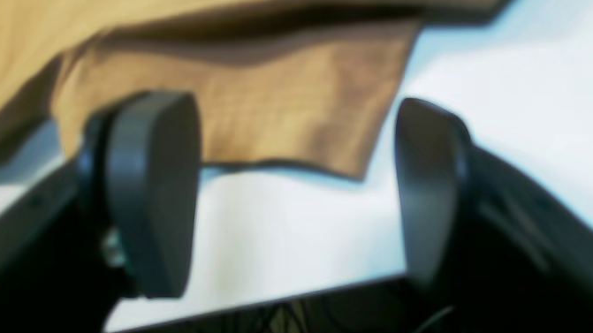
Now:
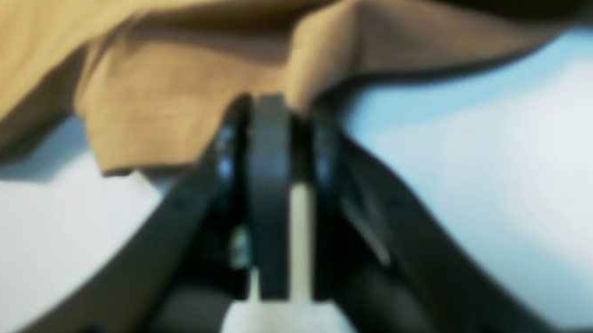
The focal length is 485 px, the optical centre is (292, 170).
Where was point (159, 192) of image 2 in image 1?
hidden
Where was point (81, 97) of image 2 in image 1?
[56, 103]
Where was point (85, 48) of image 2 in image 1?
[59, 60]
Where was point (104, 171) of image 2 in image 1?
hidden
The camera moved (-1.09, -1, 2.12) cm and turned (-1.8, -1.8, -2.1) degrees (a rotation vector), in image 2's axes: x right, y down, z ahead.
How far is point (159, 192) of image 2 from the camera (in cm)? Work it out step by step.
In image 1: hidden, so can't triangulate
Estimated depth ~ 16.9 cm
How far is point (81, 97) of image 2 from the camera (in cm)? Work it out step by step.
In image 1: (56, 103)
Lens distortion: small
Corrected for the turn = (56, 103) rotated by (1.8, 1.8, 2.1) degrees = (76, 80)
Parallax in y = 80 - 97 = -17 px
Pixels from centre = 80 - 170 = -90 px
Depth = (focal length * move down - pixels from centre * move ahead) / parallax = (485 * (-1) - (-90) * 2.12) / (-17) = (-485 - (-190.8)) / (-17) = -294.2 / (-17) = 17.3 cm
